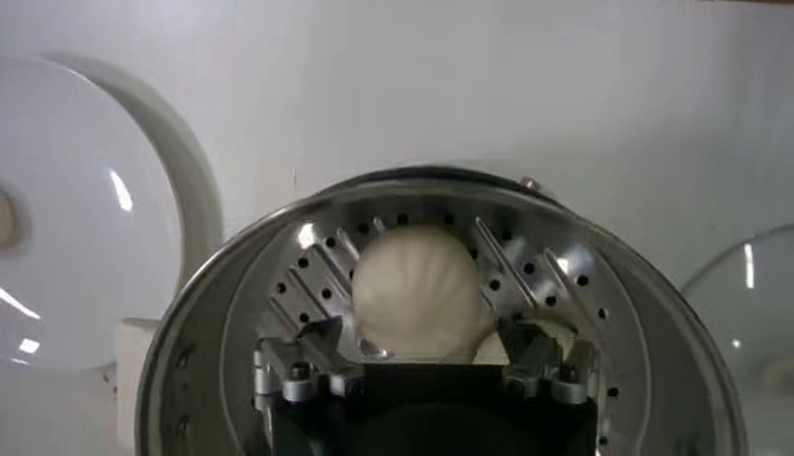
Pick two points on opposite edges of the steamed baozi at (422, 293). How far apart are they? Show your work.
True span ≈ 7.6 cm
Endpoints: (355, 306), (478, 283)
Span in pixels = √((478 − 355)² + (306 − 283)²) = 125 px
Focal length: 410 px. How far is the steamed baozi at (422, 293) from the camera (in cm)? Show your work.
Distance = focal length × true span ÷ span in pixels = 410 × 7.6 ÷ 125 = 24.9 cm
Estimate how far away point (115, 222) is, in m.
0.417
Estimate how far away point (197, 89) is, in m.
0.387
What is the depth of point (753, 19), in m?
0.337
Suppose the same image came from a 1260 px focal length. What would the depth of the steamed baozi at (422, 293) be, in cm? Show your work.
Distance = focal length × true span ÷ span in pixels = 1260 × 7.6 ÷ 125 = 76.6 cm
